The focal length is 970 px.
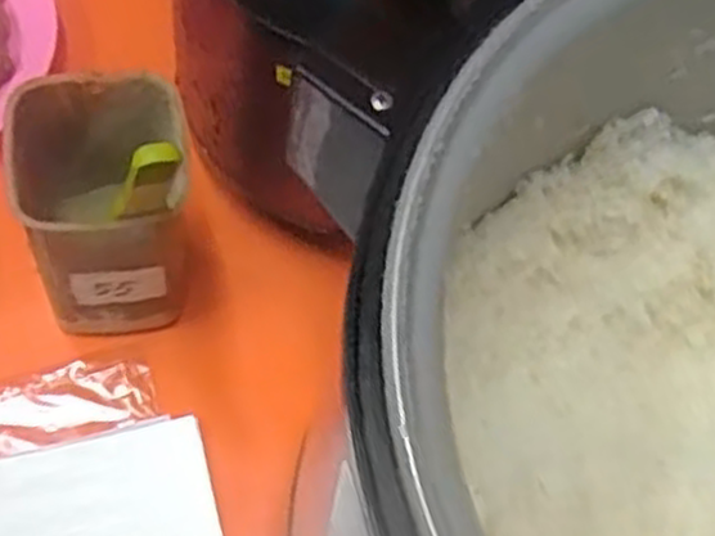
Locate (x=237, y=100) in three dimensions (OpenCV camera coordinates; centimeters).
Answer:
(-7.1, -9.7, 56.9)

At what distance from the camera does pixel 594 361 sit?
0.47m

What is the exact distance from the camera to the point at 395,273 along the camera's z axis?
0.943ft

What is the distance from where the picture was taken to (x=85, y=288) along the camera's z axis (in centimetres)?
54.0

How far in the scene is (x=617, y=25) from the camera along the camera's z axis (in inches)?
14.56

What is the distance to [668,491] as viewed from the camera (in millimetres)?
417

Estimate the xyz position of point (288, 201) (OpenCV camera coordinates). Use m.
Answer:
(-0.045, -0.042, 0.628)

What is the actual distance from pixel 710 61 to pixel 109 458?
0.38m

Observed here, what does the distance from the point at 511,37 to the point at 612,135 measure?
0.412ft

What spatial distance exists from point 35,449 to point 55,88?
216 mm

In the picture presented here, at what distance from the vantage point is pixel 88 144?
22.01 inches

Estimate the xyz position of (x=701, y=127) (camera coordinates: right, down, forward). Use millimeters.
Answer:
(153, -62, 471)

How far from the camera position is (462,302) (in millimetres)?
404

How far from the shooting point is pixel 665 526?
40.9 cm

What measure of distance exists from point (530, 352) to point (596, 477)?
0.228 ft

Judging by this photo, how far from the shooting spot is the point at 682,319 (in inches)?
19.05

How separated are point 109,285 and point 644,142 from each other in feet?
0.94

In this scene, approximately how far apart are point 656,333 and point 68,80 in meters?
0.33
